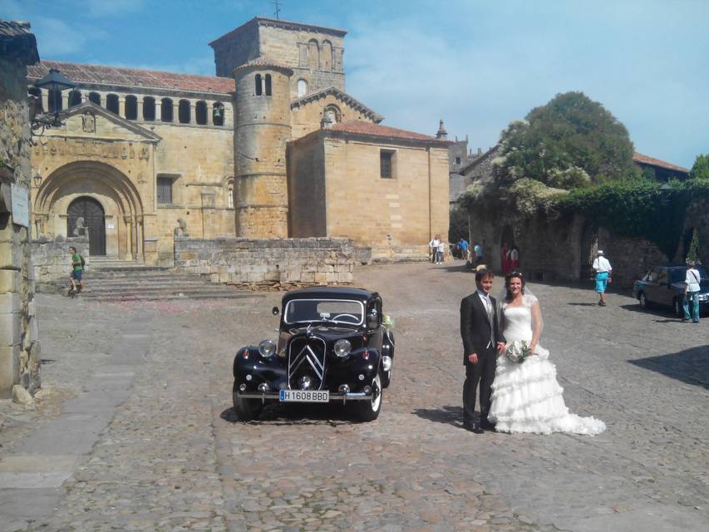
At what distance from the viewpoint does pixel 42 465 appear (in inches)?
249

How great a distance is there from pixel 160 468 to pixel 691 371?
8.98 meters

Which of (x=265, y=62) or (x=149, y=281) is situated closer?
(x=149, y=281)

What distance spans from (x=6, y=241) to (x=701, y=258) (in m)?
19.9

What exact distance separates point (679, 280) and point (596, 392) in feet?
34.1

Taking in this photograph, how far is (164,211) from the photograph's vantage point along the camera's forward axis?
4141cm

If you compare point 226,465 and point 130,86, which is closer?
point 226,465

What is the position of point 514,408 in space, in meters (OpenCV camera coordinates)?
(1.65, 1.47, 7.35)

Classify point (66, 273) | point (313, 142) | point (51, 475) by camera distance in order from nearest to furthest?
point (51, 475) → point (66, 273) → point (313, 142)

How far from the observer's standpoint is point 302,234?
134 feet

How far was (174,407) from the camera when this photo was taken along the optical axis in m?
8.99

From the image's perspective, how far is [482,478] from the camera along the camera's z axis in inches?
227

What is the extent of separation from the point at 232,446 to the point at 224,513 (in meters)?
1.95

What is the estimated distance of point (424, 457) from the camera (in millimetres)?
6451

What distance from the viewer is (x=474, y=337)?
759 cm

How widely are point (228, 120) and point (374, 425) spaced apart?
123 feet

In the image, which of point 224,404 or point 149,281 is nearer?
point 224,404

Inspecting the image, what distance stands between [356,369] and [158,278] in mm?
18283

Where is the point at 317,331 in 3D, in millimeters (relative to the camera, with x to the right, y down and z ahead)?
(-449, 802, 8814)

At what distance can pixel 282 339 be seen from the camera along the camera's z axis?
9.24 m

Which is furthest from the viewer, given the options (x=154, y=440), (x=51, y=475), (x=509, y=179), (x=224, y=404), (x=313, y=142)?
(x=313, y=142)

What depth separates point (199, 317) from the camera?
1926 centimetres

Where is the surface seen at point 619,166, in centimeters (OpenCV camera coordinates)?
(1131, -424, 3038)
